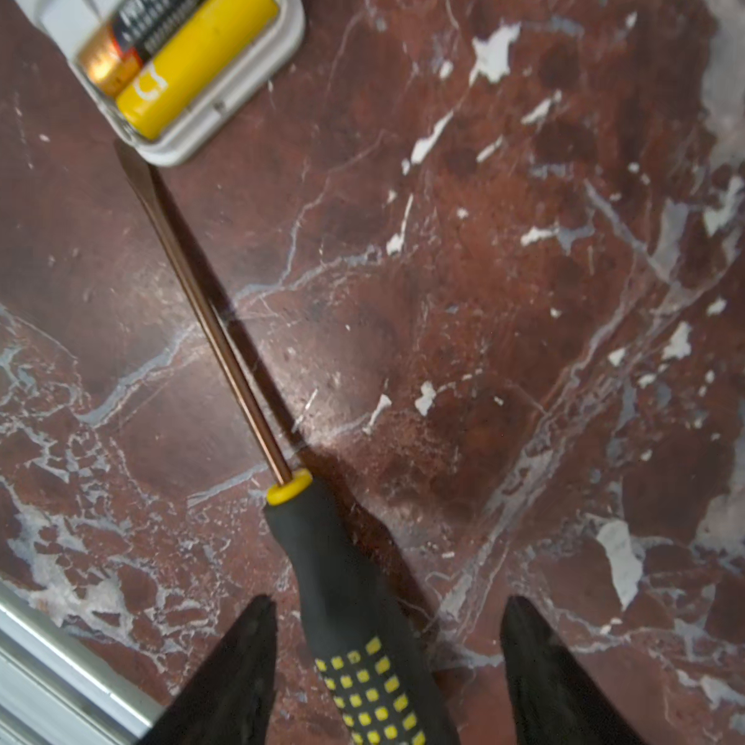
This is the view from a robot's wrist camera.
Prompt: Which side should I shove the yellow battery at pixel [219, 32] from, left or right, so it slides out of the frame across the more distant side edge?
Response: left

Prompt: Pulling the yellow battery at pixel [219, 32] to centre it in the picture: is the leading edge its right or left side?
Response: right

